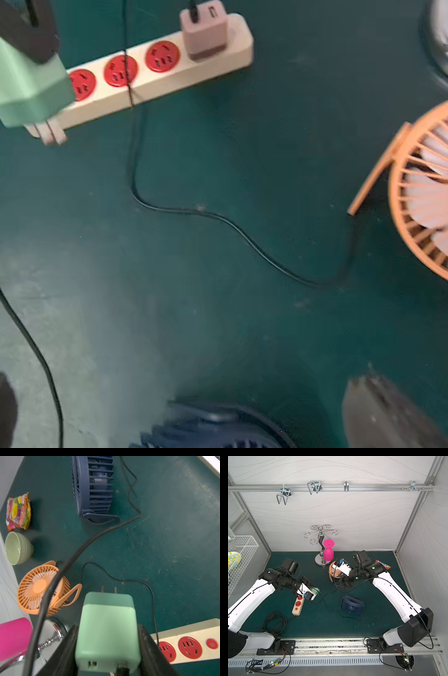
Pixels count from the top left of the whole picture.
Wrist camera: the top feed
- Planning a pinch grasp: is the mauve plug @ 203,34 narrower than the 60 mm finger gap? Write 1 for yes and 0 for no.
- 1
